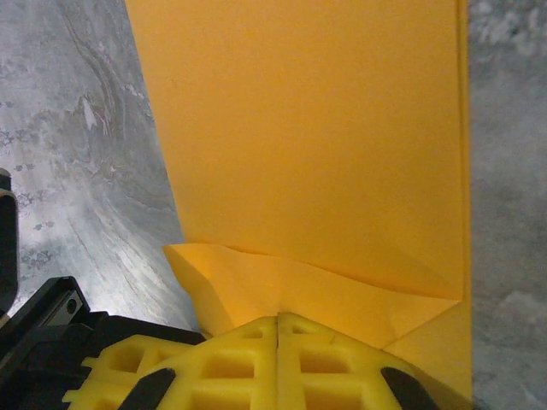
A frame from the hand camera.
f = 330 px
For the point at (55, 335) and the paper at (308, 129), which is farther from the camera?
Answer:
The point at (55, 335) is further away.
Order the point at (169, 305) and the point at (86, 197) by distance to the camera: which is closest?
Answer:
The point at (169, 305), by the look of it.
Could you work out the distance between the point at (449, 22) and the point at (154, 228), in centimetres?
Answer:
About 14.4 cm apart.
